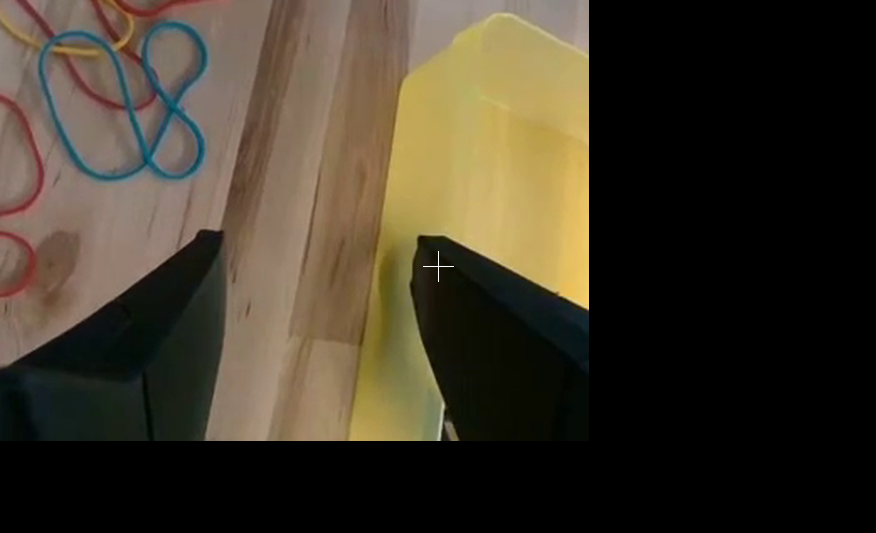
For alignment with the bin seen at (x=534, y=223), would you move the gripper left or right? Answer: Right
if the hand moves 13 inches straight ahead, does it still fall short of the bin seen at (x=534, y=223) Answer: No
